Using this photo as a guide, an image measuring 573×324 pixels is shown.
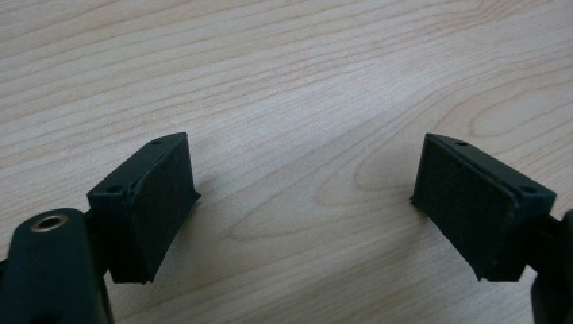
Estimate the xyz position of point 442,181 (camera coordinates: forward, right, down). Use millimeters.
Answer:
(80, 43, 5)

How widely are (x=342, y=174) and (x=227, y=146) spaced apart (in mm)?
43

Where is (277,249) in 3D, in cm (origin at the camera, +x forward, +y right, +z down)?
(9.4, -0.2, 2.8)

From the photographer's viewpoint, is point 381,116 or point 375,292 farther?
point 381,116

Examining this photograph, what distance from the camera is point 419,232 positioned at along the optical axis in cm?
9.6

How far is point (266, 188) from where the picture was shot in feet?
0.335

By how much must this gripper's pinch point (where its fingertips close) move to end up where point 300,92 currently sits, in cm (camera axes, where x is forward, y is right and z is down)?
(0.6, -0.4, -3.5)

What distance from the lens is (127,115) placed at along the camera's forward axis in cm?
11.3

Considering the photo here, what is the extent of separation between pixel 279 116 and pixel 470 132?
0.243 feet

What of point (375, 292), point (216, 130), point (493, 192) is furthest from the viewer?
point (216, 130)

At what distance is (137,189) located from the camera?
62 mm

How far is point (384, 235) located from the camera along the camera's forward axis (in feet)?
0.315

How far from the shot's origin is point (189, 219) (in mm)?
98

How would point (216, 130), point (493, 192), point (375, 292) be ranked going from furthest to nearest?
point (216, 130) > point (375, 292) > point (493, 192)

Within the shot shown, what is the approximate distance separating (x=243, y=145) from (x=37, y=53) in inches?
4.01

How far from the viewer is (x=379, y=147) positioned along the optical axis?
0.357ft

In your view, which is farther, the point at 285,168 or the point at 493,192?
the point at 285,168

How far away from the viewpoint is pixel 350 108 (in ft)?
0.379

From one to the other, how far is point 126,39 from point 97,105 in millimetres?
35

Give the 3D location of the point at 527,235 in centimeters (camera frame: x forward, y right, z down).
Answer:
(6.2, 5.2, 1.6)

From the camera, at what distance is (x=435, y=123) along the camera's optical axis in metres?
0.113

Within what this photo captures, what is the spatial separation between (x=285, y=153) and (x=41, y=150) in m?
0.090

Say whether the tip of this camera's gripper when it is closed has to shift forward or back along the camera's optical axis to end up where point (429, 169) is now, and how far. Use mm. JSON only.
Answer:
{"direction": "back", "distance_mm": 27}

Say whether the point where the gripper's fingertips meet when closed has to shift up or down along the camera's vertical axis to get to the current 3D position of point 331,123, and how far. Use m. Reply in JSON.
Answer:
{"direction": "up", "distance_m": 0.021}

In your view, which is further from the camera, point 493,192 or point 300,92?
point 300,92

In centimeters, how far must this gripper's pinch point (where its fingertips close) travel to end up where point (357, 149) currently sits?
2.0

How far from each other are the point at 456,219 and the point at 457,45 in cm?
9.2
